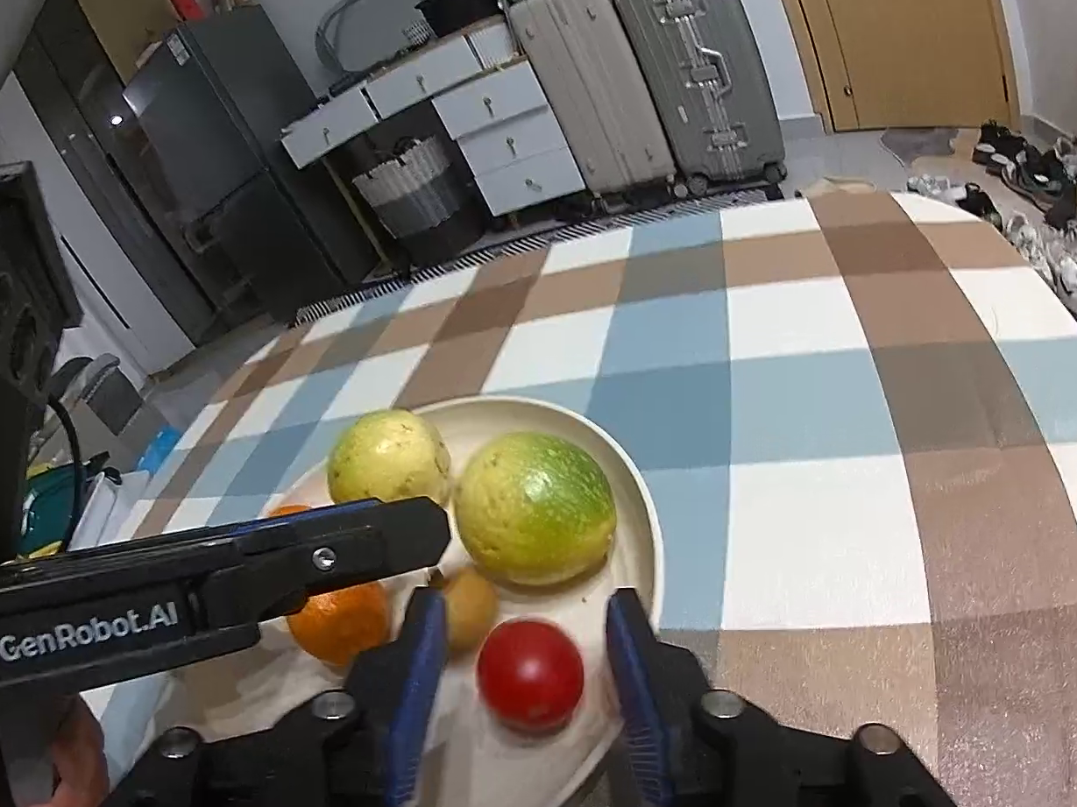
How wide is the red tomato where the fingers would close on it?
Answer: 2.7 cm.
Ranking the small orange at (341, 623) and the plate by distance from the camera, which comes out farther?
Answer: The small orange.
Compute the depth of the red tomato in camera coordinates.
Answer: 12.5 cm.
